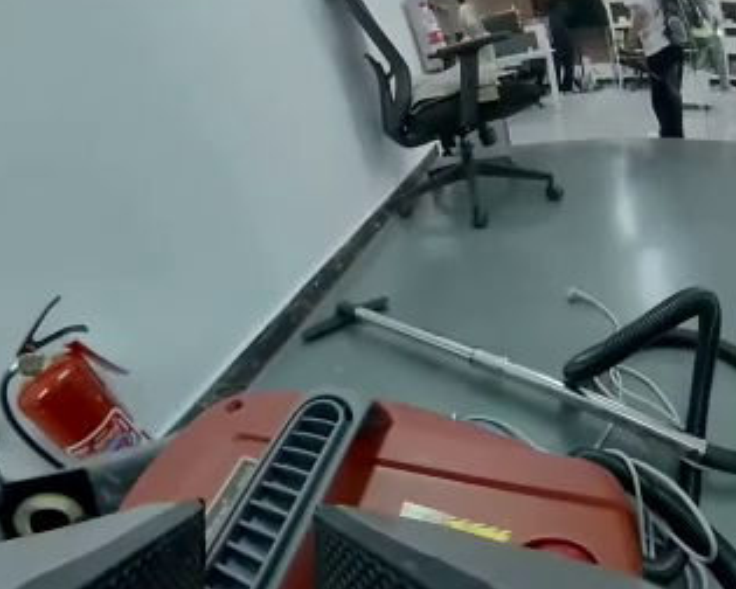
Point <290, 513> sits 0.11 metres from the camera.
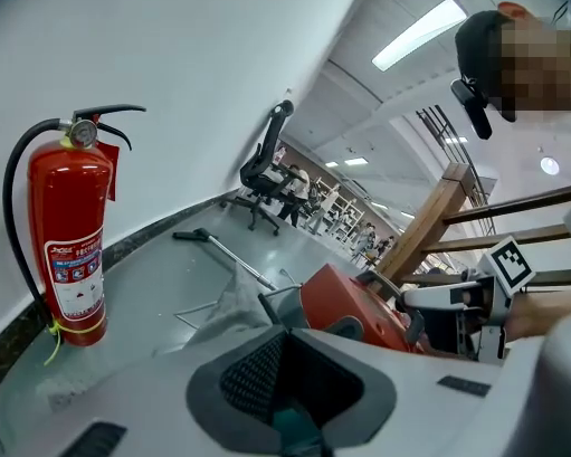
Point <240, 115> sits 0.87 metres from the camera.
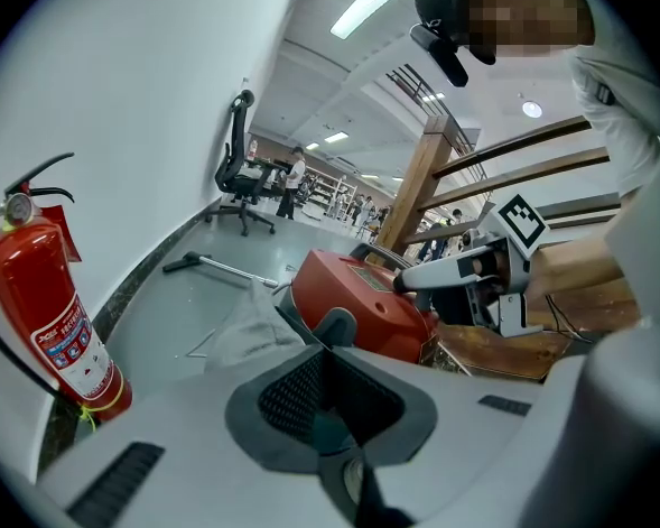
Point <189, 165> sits 0.70 metres from the camera.
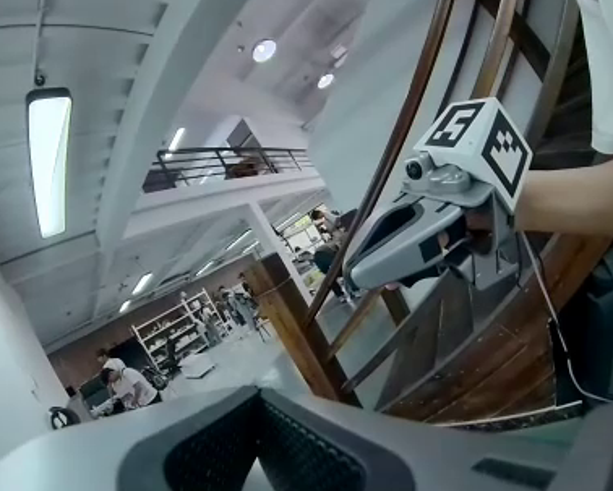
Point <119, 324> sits 4.44 metres from the camera.
